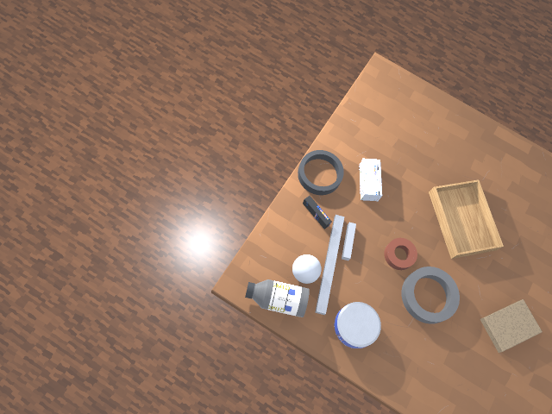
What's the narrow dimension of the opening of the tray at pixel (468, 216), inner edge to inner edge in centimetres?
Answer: 10
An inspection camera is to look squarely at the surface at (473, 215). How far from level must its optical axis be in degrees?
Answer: 90
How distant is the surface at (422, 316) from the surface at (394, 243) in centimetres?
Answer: 15
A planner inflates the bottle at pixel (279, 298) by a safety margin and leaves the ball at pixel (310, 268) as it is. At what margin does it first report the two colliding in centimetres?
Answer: 1
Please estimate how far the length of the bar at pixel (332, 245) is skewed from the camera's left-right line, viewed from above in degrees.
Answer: 77
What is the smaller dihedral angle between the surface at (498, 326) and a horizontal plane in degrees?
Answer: 0
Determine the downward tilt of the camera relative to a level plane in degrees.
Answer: 68
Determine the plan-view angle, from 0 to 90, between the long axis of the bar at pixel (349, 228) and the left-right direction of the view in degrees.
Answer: 78
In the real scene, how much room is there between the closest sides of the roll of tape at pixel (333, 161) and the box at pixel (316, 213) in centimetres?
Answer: 2
